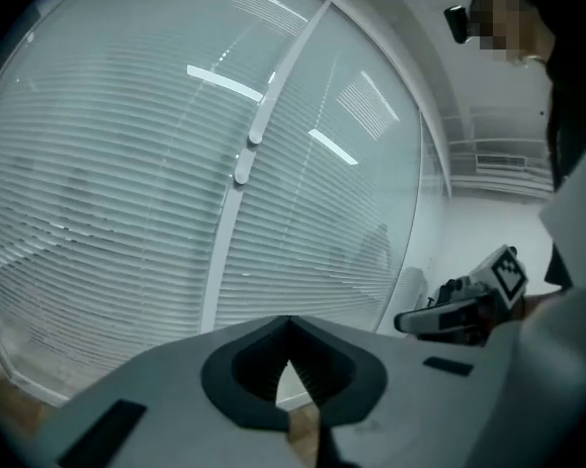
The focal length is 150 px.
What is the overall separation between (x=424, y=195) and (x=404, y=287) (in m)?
0.823

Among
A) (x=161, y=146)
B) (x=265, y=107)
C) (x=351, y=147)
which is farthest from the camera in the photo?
(x=351, y=147)

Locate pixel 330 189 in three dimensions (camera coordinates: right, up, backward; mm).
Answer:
(128, 152, -503)

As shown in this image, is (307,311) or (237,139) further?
(307,311)

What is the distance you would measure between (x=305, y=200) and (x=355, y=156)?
31.3 centimetres

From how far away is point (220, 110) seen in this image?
291 millimetres

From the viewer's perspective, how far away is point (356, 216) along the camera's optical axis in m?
0.602

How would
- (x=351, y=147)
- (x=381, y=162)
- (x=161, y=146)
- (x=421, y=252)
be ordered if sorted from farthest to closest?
(x=421, y=252), (x=381, y=162), (x=351, y=147), (x=161, y=146)

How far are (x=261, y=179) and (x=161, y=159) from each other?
24.1cm

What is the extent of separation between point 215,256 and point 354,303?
70.7 cm

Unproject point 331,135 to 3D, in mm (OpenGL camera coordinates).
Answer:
(135, 341, -473)

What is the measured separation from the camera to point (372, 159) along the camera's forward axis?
0.614 metres

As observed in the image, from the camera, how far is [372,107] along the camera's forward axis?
22.90 inches

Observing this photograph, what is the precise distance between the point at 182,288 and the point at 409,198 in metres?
1.274

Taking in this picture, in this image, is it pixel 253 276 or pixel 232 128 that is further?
pixel 253 276

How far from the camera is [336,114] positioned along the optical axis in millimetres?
471

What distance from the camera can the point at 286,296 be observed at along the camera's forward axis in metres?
0.481

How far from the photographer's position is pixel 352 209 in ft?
1.906

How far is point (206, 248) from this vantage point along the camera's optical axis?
0.332 meters

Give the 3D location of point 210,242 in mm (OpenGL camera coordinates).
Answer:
(-197, -19, -334)

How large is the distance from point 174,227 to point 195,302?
0.199m

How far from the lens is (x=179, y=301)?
0.310m

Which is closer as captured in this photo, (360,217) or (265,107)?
(265,107)
